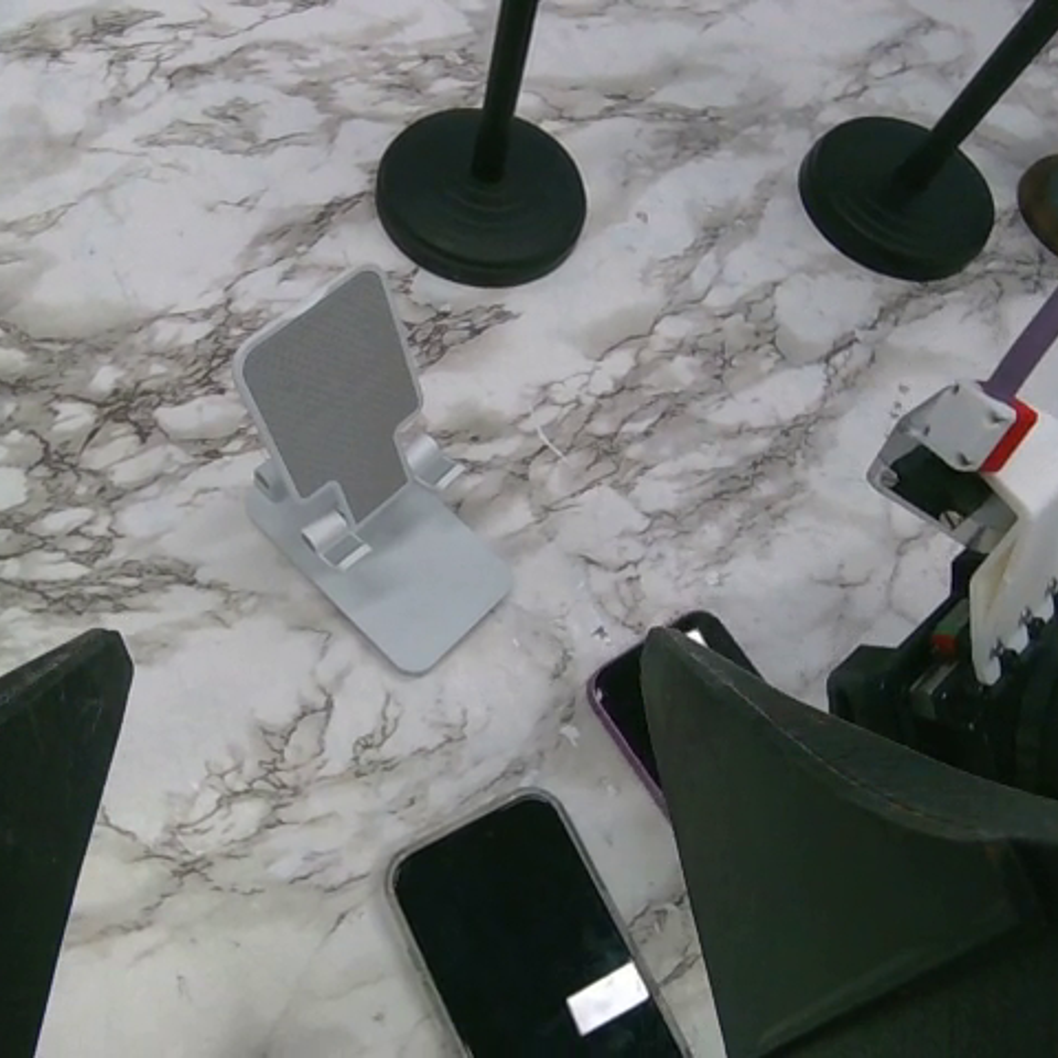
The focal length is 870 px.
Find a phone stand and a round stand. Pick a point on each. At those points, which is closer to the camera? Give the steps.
Phone stand: at (344, 501), depth ≈ 32.5 cm
Round stand: at (904, 232), depth ≈ 47.6 cm
Depths: 32.5 < 47.6
Closer to the camera: phone stand
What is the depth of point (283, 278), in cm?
43.0
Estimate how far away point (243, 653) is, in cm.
35.4
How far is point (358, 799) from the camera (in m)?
0.338
